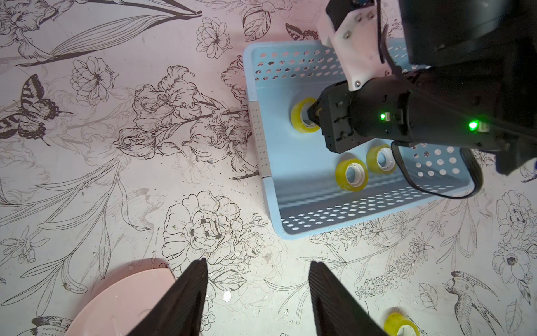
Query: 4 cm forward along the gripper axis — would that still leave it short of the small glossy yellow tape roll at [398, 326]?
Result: Yep
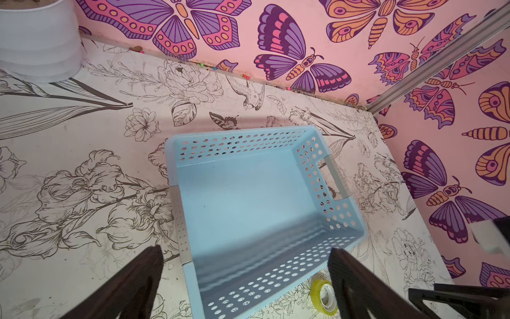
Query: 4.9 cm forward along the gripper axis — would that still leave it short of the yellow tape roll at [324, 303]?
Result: Yep
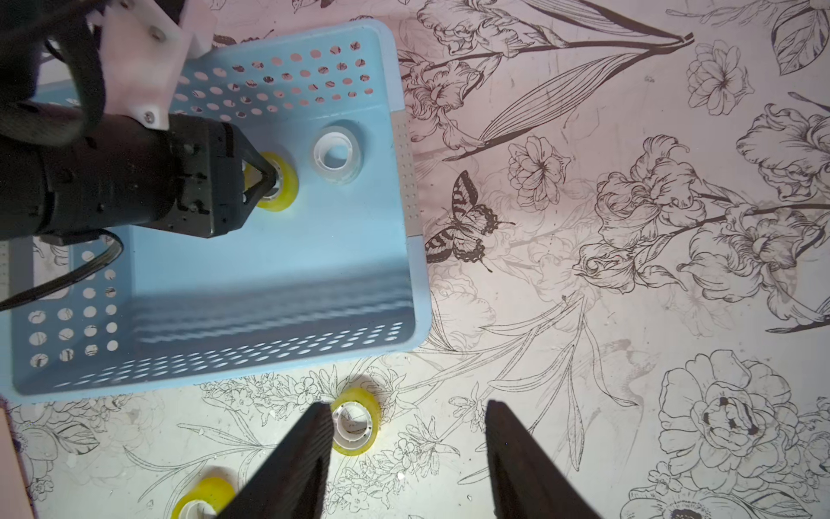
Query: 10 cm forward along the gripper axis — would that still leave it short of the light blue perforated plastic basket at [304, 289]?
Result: Yep
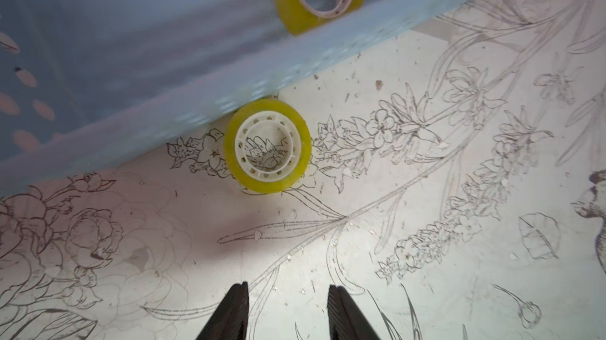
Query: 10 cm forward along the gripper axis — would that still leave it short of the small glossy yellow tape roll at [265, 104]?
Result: Nope
